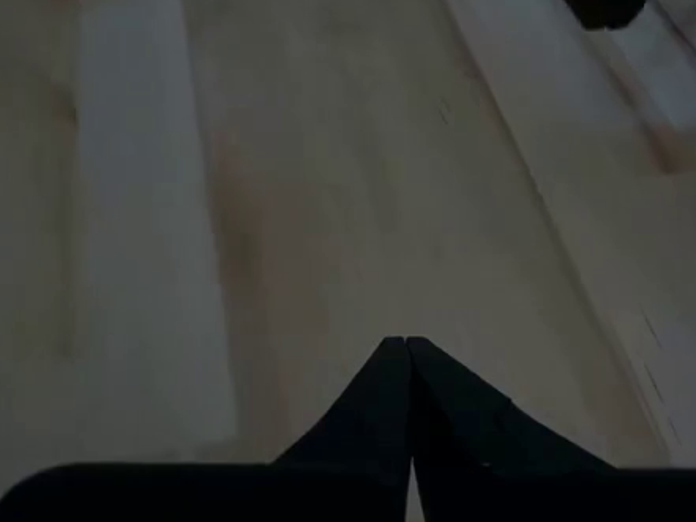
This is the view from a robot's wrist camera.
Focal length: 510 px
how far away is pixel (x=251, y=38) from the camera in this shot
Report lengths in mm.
240 mm
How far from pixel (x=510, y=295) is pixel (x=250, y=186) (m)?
0.108 m
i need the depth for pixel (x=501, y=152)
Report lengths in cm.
22.8 cm
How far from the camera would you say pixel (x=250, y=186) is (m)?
0.199 m
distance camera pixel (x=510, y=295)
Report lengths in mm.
192 mm
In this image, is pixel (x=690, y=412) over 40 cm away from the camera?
No
